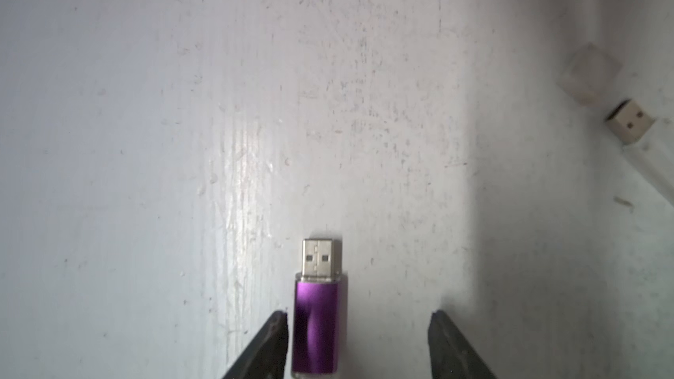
How far ahead of the fingertips is the white USB stick near (657,168), measured along the gripper's pointing direction (centimetres)?
3.2
my fingertips and the purple glossy USB stick near (313,333): how far apart (centimetres)?
1.8
Sideways adjustment for the white USB stick near (657,168) (centimetres)?
right: 11.6
tell me up or down in the wrist image to point at the white USB stick near (657,168)
up
